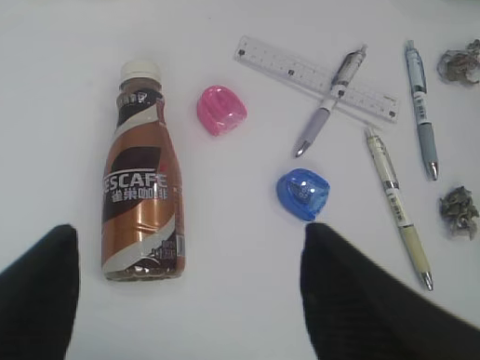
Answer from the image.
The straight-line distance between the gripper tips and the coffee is 0.185 m.
